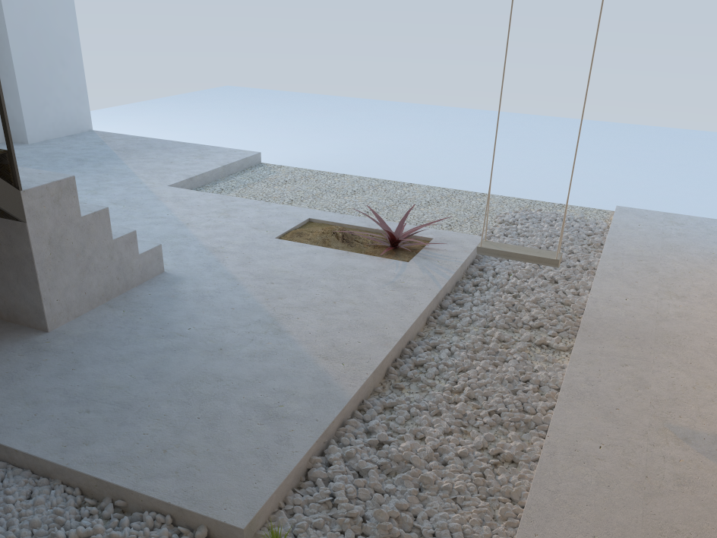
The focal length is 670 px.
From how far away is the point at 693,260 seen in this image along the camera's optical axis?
4885mm

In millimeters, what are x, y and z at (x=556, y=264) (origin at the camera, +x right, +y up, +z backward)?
(1089, 22, -3708)

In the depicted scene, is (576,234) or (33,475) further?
(576,234)

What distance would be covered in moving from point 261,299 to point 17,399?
1.42 m

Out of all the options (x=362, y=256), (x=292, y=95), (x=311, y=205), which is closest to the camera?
(x=362, y=256)

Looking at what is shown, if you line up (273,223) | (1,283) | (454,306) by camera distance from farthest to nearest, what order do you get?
(273,223) → (454,306) → (1,283)

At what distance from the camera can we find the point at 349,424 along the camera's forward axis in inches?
112

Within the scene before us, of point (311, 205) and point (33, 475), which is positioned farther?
point (311, 205)

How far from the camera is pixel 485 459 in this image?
271cm

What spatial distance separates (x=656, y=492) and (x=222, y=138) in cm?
1047

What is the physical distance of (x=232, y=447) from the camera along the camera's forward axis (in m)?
2.57

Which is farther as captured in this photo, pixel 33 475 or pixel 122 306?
pixel 122 306

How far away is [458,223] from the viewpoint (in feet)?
18.7

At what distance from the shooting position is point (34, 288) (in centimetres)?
333

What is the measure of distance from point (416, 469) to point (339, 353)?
0.88 meters

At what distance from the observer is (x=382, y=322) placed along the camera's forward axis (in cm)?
364

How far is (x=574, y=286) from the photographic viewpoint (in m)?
4.42

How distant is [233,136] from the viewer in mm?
12077

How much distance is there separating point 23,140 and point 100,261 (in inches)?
181

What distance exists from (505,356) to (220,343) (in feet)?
4.86

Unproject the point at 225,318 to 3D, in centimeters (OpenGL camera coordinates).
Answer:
(-72, -27, -363)

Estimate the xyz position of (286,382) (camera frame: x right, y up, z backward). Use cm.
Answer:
(-33, -52, -303)

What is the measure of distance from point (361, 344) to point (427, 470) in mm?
933
